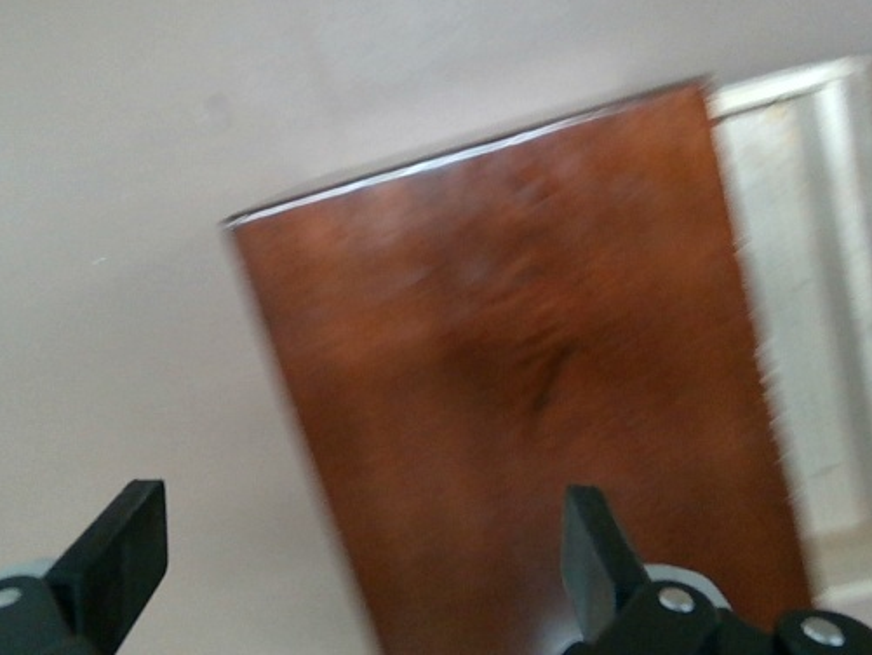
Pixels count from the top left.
[INFO] lateral correction for the open tray at (822, 324): Right.
[INFO] the open tray at (822, 324) depth: 446 mm.
